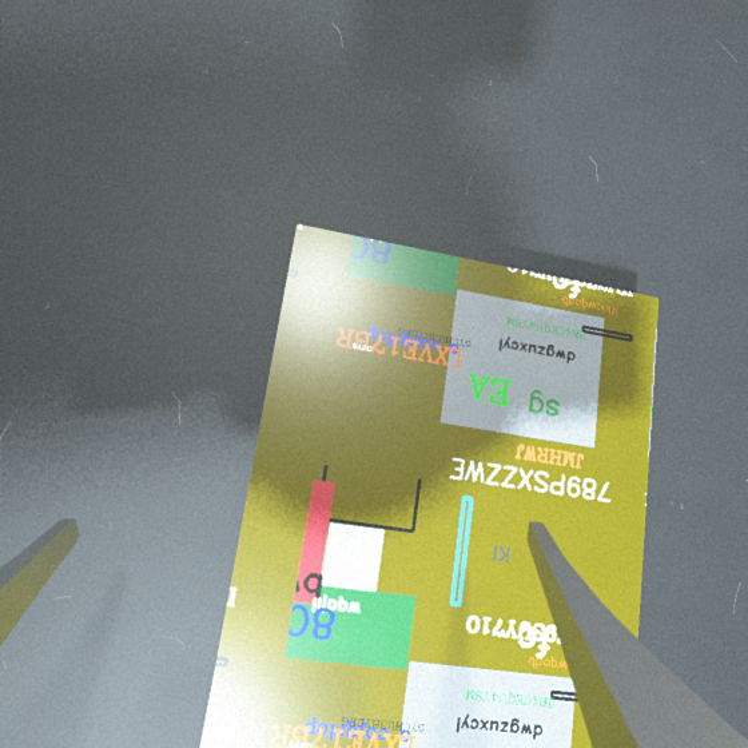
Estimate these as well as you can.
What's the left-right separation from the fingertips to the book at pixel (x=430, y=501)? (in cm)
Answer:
right by 3.3 cm
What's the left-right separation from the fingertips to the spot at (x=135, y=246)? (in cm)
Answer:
left by 7.1 cm
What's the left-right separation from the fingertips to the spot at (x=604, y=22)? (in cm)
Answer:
right by 11.3 cm
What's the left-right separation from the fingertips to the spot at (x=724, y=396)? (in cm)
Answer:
right by 15.6 cm
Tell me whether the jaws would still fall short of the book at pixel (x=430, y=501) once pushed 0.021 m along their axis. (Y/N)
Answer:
Y
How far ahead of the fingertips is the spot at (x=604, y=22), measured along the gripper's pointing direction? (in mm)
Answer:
179 mm
